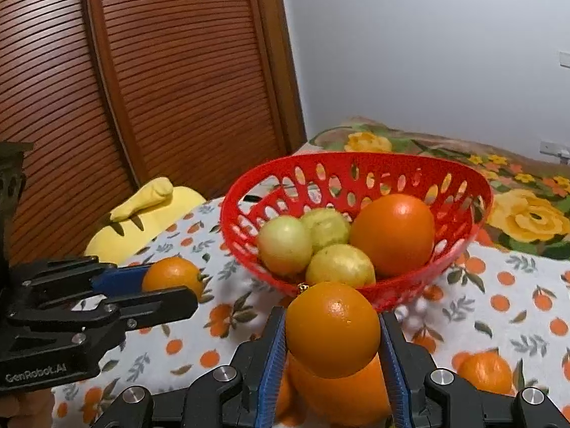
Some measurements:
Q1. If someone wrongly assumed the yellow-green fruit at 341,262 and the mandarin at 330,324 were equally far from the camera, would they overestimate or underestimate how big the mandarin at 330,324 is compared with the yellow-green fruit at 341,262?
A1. Overestimate

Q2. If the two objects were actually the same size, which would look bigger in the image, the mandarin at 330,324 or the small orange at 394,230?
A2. The mandarin

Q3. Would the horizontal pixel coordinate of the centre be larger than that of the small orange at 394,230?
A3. No

